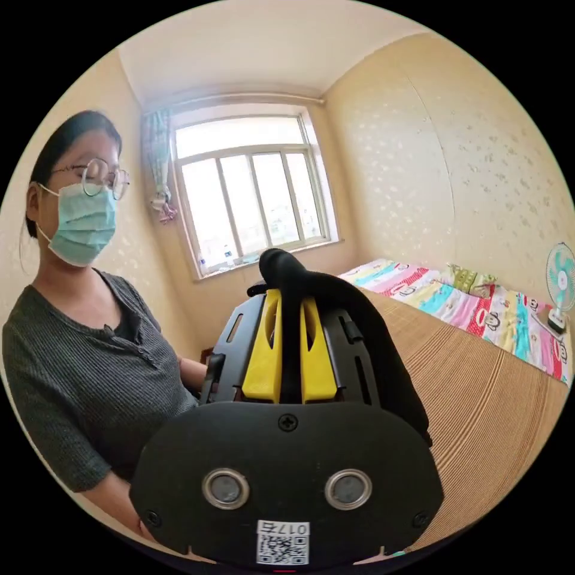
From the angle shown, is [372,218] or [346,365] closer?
[346,365]

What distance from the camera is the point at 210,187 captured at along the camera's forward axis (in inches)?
57.03

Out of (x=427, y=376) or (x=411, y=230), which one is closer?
(x=427, y=376)

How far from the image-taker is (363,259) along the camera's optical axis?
1960mm

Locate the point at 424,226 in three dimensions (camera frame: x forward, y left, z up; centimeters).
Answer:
(108.2, -117.8, 57.4)

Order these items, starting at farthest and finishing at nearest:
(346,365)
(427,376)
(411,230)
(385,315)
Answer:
(411,230) > (385,315) > (427,376) > (346,365)

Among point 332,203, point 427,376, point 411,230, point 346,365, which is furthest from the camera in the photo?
point 332,203

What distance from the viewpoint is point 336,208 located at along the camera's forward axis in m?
1.78

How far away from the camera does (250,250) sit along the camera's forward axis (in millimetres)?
1788

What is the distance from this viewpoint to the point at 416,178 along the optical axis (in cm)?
95.3

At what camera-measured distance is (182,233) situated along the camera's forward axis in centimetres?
139.8

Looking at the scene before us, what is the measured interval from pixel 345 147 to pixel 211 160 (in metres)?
1.51

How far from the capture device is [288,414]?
0.151ft

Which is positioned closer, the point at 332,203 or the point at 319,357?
the point at 319,357

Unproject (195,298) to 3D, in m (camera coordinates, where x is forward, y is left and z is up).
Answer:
(1.616, 0.980, -0.058)

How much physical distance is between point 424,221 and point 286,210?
1.44 meters

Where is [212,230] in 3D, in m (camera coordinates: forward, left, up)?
(1.595, 0.793, 0.655)

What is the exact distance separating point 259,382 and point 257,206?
192.2cm

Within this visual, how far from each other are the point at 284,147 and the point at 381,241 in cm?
156.7

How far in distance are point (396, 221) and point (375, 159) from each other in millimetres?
667

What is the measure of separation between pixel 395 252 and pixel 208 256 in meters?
1.96

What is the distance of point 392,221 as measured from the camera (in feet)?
4.54

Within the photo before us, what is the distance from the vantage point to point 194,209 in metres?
1.45
